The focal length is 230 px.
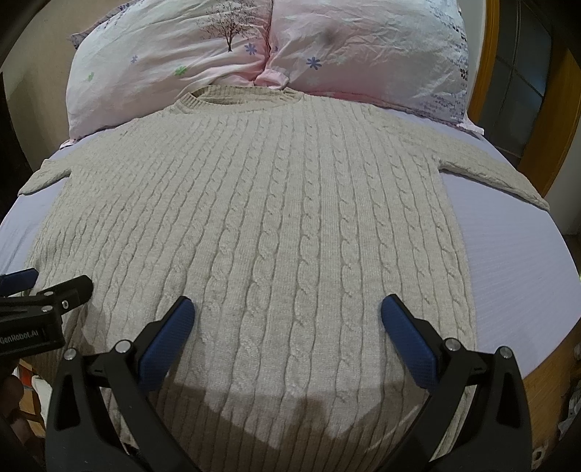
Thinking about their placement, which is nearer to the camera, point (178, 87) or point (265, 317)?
point (265, 317)

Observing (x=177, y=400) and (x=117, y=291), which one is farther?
(x=117, y=291)

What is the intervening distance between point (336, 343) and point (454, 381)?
0.213 feet

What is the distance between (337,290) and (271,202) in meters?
0.079

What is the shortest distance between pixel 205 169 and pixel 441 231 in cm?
20.5

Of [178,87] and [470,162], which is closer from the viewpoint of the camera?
[470,162]

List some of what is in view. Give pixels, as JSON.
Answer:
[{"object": "pillows", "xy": [356, 46]}]

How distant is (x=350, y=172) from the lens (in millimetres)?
186

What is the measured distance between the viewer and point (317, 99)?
12.05 inches

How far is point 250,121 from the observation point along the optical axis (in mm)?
256

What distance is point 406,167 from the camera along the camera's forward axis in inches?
7.50

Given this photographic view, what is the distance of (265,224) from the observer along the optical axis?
148 mm

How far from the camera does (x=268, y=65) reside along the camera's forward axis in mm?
319

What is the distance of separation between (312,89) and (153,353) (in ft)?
1.350

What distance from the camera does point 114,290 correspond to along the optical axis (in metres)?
0.110

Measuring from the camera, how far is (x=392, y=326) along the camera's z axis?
9.6 centimetres

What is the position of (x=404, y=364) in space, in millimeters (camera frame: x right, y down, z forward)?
(59, 66, 92)

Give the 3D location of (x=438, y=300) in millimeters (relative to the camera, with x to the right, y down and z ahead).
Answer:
(91, 39, 112)
